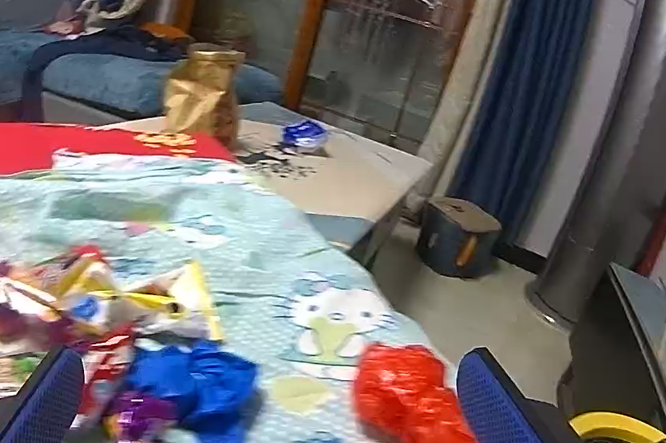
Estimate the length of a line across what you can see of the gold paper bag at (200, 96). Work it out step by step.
Real size ≈ 17.0 cm
Opposite edges: (163, 93), (235, 99)
Size in pixels = √((235 - 163)² + (99 - 93)²) = 72 px
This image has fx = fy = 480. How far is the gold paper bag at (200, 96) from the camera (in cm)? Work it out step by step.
Depth = focal length × real size / size in pixels = 480 × 17.0 / 72 = 113.3 cm
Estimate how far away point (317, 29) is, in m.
2.385
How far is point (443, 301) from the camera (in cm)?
162.7
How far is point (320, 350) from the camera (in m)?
0.326
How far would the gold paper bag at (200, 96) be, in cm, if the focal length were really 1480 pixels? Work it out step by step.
Depth = focal length × real size / size in pixels = 1480 × 17.0 / 72 = 349.4 cm
